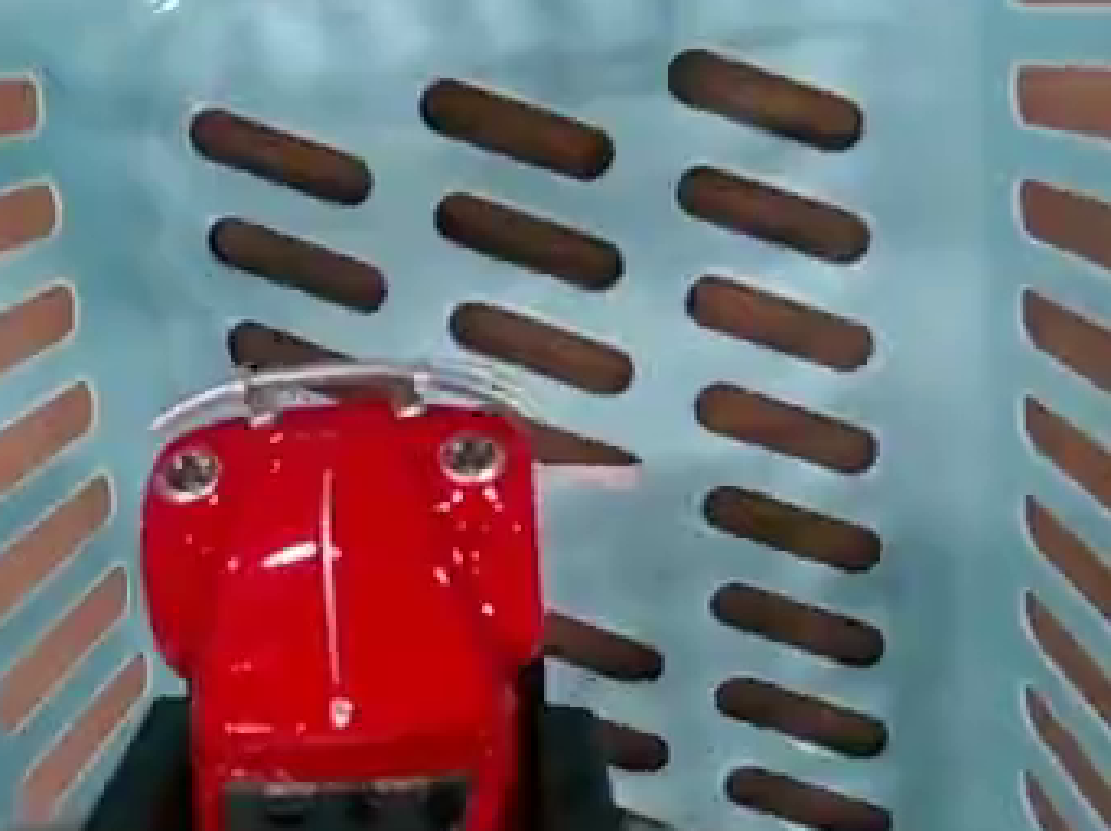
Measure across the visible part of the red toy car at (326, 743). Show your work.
Physical size: about 3.5 cm
Edges: (190, 743), (529, 743)
Size in the image = 529 - 190 = 339 px
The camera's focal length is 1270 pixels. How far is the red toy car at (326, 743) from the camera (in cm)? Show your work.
Depth = focal length * physical size / size in the image = 1270 * 3.5 / 339 = 13.1 cm
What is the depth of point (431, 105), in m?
0.24
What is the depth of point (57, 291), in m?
0.23
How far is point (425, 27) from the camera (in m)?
0.24
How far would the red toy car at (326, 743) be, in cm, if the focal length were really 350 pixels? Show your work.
Depth = focal length * physical size / size in the image = 350 * 3.5 / 339 = 3.6 cm
